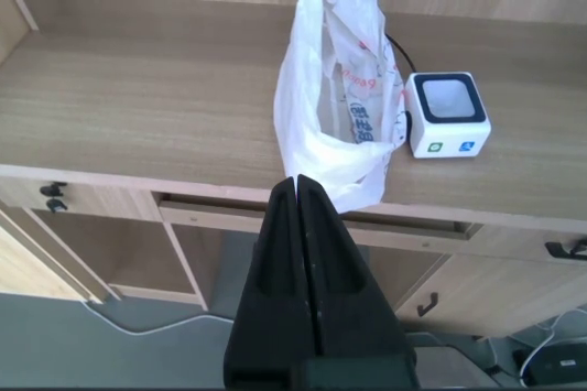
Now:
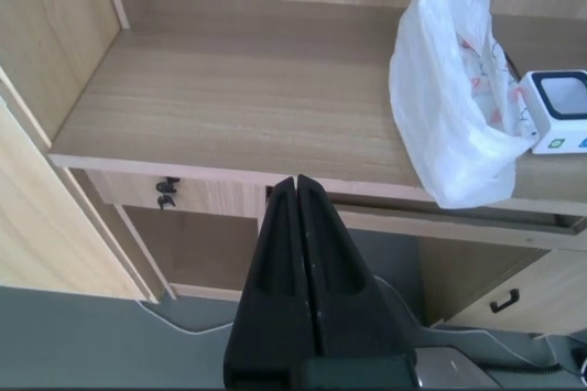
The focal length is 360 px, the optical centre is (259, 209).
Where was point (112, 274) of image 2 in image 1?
[44, 276]
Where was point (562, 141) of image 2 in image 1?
[440, 145]
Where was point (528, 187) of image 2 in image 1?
[401, 192]
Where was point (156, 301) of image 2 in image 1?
[100, 301]
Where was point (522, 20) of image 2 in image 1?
[439, 21]
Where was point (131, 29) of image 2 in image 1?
[40, 30]
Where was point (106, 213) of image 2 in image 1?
[16, 216]
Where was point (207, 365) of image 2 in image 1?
[146, 366]
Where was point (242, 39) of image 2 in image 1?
[150, 40]
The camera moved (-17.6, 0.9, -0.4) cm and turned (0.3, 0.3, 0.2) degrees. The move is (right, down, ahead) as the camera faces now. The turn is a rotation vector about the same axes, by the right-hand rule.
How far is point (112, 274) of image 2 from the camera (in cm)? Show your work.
In image 1: (44, 276)
Lens distortion: small
Corrected for the turn = (44, 276) rotated by (-0.3, -0.3, -0.2) degrees = (41, 279)
Parallax in x = 41 − 112 = -71 px
Pixels from centre = 41 − 259 = -218 px
Depth = (focal length × move right − pixels from centre × move ahead) / parallax = (360 × (-17.6) − (-218) × (-0.4)) / (-71) = (-6336 − 87.2) / (-71) = -6423.2 / (-71) = 90.5 cm
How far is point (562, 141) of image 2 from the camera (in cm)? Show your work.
In image 1: (440, 145)
Lens distortion: small
Corrected for the turn = (440, 145) rotated by (-0.3, -0.3, -0.2) degrees = (437, 146)
Parallax in x = 437 − 562 = -125 px
Pixels from centre = 437 − 259 = 178 px
Depth = (focal length × move right − pixels from centre × move ahead) / parallax = (360 × (-17.6) − 178 × (-0.4)) / (-125) = (-6336 − (-71.2)) / (-125) = -6264.8 / (-125) = 50.1 cm
